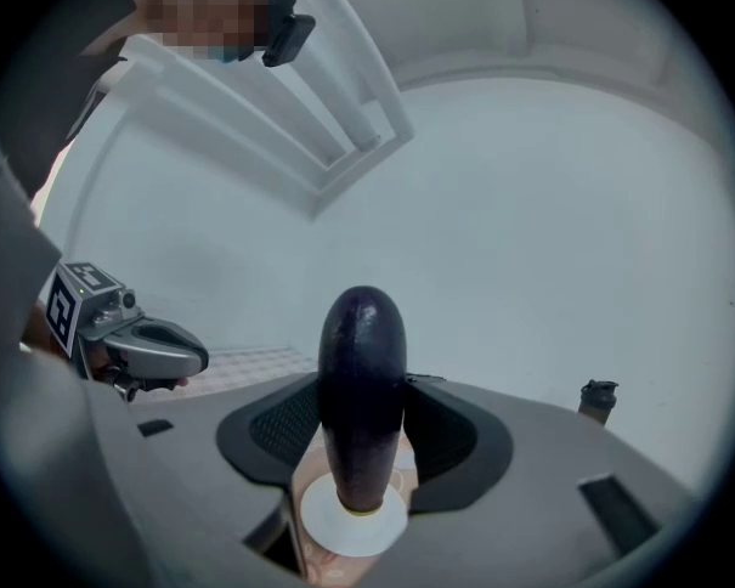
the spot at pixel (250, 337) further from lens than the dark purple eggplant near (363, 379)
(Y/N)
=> Y
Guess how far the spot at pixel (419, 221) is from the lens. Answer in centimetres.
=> Close to 65.3 cm.
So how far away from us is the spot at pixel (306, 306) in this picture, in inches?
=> That's 34.6 in.
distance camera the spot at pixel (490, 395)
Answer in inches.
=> Roughly 2.7 in from the viewpoint.
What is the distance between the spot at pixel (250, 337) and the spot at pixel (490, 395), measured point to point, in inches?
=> 35.3 in or so.
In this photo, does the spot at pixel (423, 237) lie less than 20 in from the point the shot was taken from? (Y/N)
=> N
